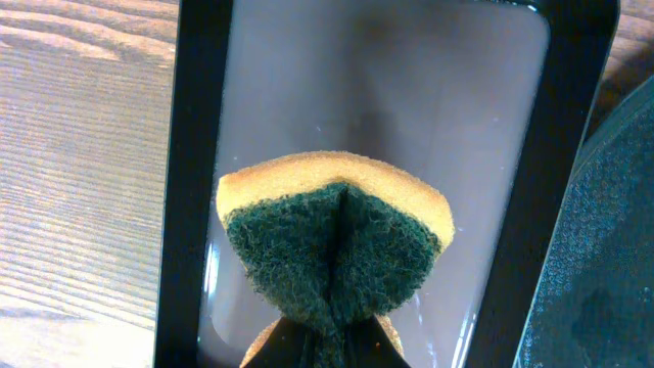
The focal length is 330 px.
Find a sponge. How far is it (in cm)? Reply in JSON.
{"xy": [339, 226], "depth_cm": 7.7}
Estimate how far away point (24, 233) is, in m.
0.229
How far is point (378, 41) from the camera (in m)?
0.181
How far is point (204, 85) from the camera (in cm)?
17.7
